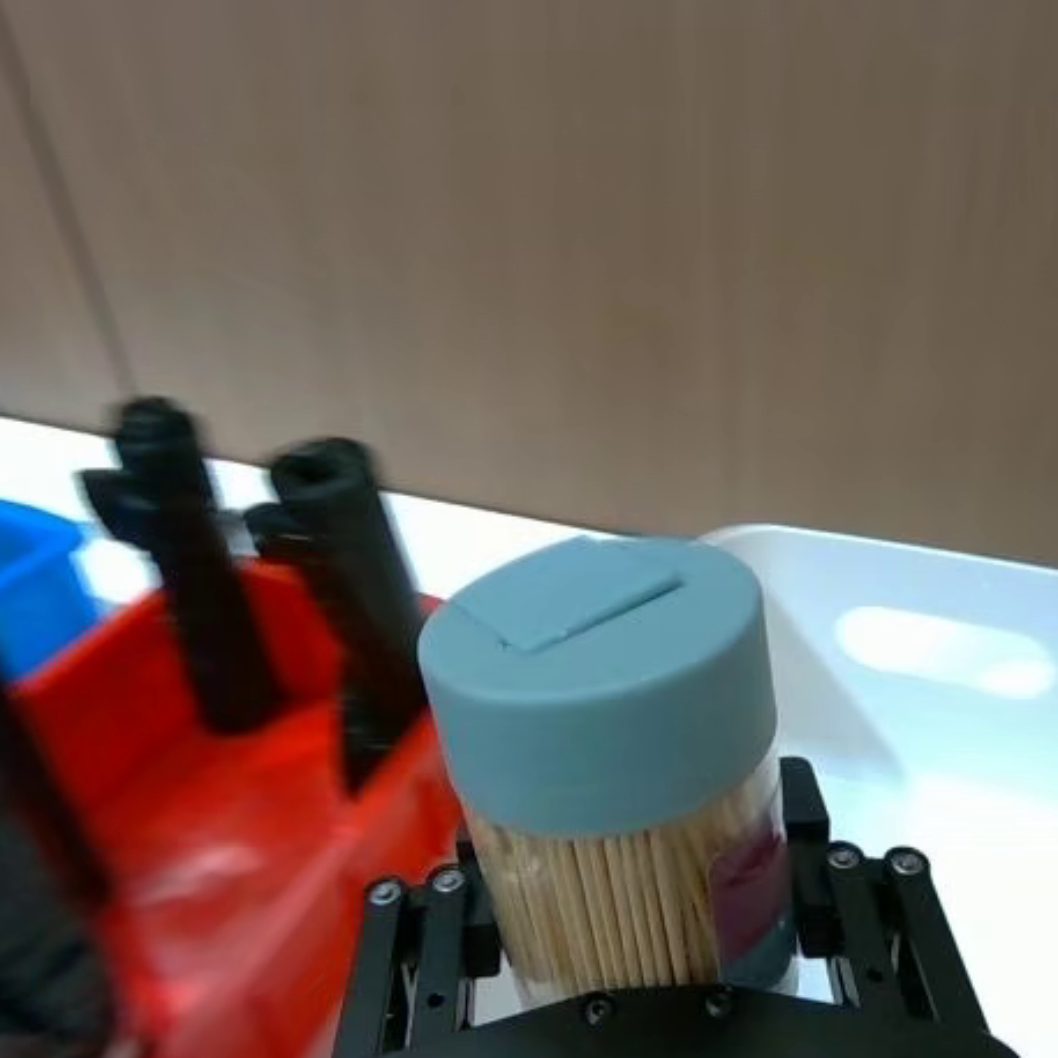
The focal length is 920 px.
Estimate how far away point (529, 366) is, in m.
0.530
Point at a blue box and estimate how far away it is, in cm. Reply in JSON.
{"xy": [24, 596], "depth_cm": 44.1}
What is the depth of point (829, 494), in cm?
49.8
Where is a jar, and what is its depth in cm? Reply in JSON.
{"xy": [600, 674], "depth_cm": 10.5}
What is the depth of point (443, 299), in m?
0.529
